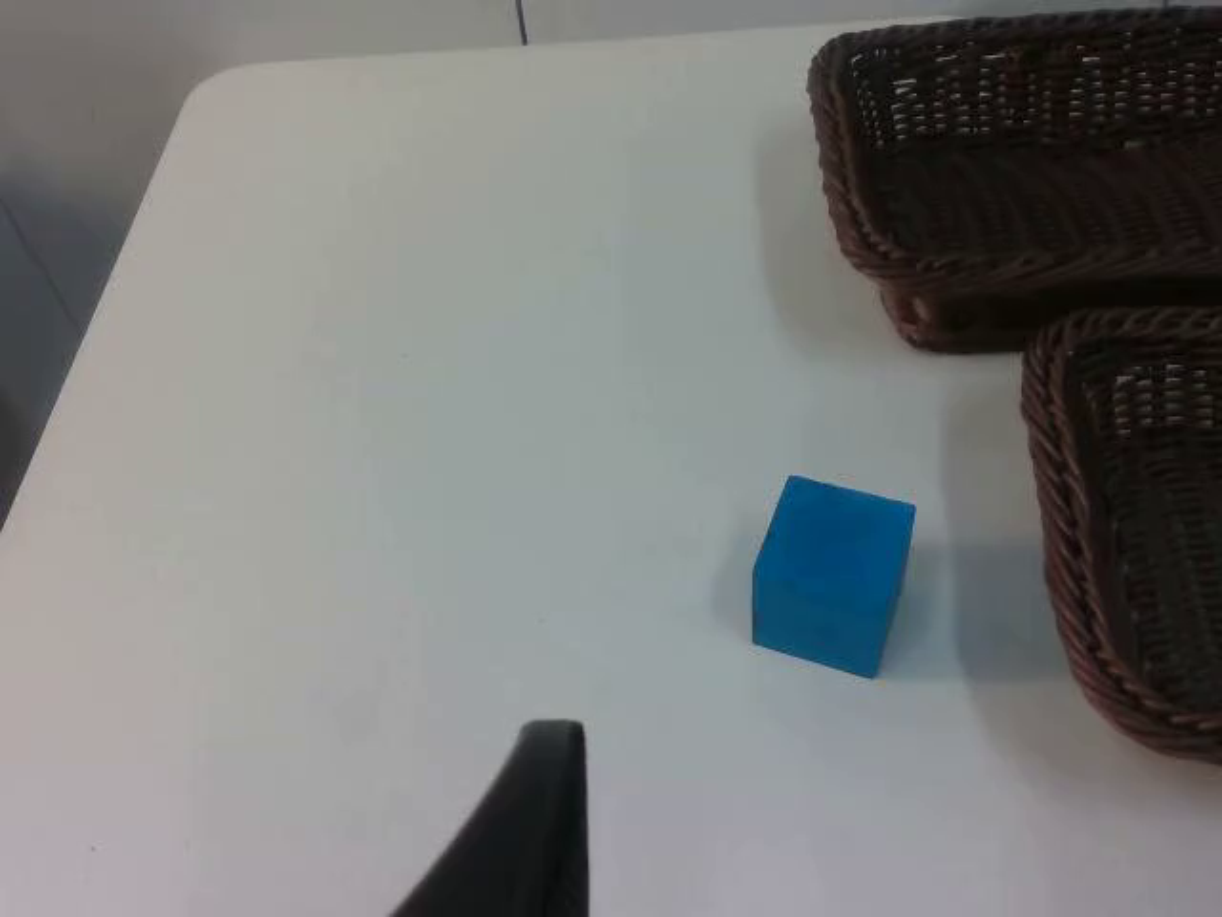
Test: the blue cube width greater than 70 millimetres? no
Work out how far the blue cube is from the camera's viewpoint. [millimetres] 413 millimetres.
